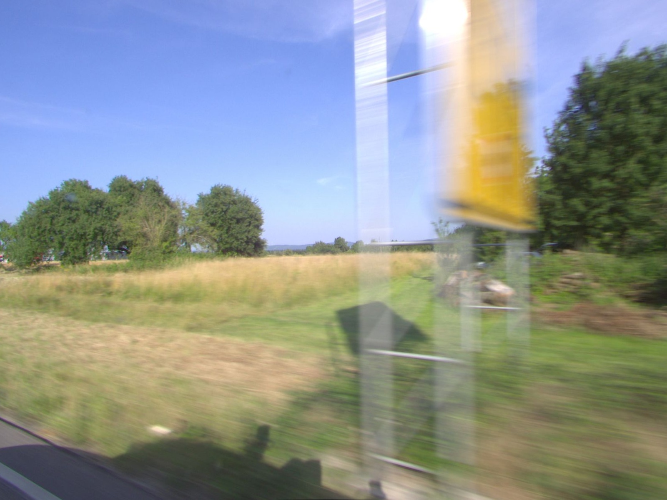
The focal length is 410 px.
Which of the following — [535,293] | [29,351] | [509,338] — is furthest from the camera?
[535,293]

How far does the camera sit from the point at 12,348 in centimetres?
673

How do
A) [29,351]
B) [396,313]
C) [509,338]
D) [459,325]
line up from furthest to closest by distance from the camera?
[396,313] → [459,325] → [509,338] → [29,351]

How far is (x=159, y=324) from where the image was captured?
982 centimetres

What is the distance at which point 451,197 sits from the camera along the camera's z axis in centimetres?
210

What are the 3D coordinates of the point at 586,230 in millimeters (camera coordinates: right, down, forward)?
(11056, -825, 18156)

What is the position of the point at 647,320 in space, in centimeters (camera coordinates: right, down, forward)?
(707, 152, 935)

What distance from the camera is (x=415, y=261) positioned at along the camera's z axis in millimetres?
34067

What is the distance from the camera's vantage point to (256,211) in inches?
1968

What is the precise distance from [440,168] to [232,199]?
4664cm

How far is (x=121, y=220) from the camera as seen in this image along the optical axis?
142 feet

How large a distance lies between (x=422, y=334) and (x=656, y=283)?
932cm

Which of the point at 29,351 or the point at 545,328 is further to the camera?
the point at 545,328

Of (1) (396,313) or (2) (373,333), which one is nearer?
(2) (373,333)

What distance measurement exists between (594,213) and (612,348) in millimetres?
10779

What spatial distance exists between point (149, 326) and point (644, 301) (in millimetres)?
15264

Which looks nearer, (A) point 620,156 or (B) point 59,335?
(B) point 59,335

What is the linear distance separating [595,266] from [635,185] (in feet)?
12.6

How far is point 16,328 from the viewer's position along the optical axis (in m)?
9.47

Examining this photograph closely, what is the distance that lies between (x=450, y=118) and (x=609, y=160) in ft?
55.1

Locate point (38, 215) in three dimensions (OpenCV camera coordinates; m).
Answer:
(-29.08, -3.30, 39.82)

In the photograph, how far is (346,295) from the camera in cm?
1629

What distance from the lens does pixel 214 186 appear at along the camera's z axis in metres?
47.6
